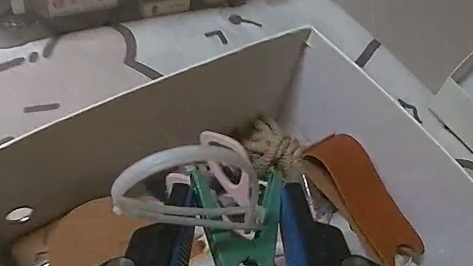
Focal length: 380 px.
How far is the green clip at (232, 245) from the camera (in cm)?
11.5
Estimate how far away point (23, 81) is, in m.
0.32
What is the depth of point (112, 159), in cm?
22.5
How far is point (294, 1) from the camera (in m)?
0.46
